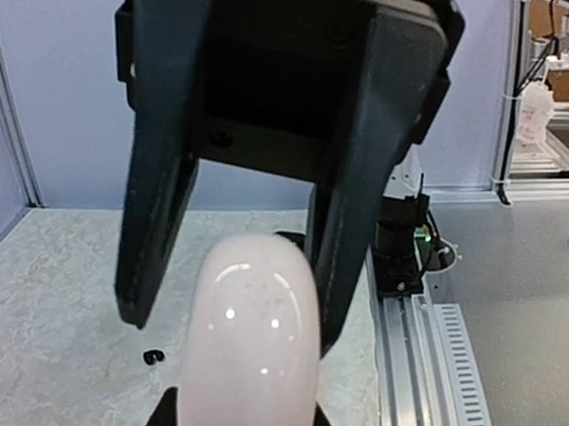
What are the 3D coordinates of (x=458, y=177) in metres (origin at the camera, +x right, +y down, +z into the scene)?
(0.353, -0.067, 0.895)

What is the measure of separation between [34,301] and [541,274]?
0.81 metres

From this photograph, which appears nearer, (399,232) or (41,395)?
(41,395)

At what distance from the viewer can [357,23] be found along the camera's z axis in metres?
0.11

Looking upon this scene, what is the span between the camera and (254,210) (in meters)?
0.88

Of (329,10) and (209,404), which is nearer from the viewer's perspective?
(209,404)

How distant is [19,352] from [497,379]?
642 mm

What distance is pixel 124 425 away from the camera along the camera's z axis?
484 millimetres

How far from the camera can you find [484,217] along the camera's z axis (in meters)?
0.81

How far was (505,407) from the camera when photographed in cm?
47.7

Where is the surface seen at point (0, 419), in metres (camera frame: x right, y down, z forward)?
(-0.347, 0.272, 0.468)

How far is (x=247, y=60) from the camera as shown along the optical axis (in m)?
0.12

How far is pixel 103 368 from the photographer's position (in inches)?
21.92

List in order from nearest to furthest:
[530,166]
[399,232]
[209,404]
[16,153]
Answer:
1. [209,404]
2. [399,232]
3. [16,153]
4. [530,166]

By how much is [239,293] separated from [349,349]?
0.54 metres

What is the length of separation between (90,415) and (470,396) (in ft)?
1.48

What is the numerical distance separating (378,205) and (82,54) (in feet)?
2.87

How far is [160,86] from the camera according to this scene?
0.09 m

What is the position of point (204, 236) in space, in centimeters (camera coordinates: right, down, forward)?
(-14.2, 4.3, 81.6)

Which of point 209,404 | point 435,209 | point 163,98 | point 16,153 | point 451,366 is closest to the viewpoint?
point 209,404

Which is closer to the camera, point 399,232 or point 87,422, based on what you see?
point 87,422

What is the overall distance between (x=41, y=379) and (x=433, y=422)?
49.3 cm

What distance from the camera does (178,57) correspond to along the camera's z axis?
9.1 cm
